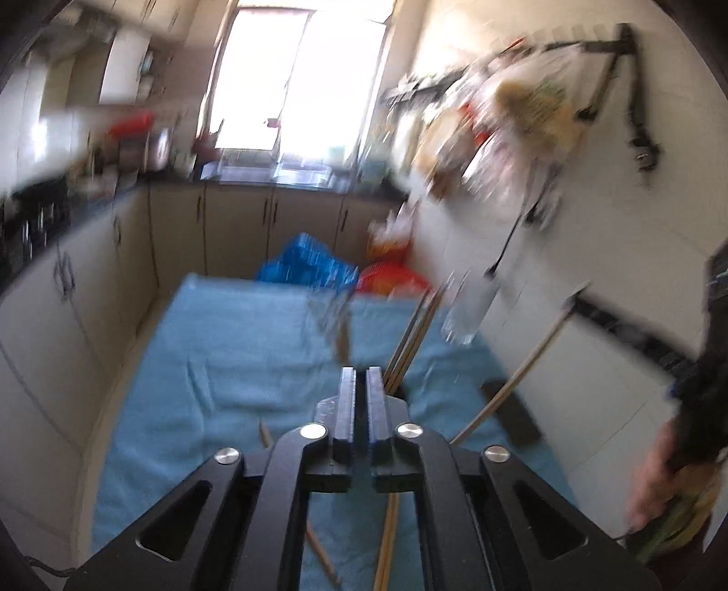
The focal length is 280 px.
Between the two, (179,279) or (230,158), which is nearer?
(179,279)

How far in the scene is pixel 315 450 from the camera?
7.3 centimetres

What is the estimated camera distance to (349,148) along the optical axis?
1.74 metres

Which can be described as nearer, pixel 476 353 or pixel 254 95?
pixel 476 353

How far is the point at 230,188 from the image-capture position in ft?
4.02

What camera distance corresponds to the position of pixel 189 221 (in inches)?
49.64

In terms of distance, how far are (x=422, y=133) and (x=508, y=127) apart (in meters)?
0.85

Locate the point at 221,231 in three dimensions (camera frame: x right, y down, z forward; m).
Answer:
(-0.754, -0.386, 1.341)

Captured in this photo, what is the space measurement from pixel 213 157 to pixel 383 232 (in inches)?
46.56

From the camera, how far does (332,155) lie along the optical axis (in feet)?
5.75

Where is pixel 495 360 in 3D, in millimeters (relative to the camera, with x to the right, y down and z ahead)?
(307, 132, 582)

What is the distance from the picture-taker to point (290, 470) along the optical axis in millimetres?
61

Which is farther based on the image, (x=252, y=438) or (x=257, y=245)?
(x=257, y=245)

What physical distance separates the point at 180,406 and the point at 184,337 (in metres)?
0.15

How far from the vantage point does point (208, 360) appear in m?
0.40

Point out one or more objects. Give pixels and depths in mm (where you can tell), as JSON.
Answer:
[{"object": "held chopstick", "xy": [524, 368]}, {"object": "mug", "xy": [472, 309], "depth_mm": 564}]

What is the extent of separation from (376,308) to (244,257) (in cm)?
109.4

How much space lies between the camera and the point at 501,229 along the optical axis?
0.76 metres
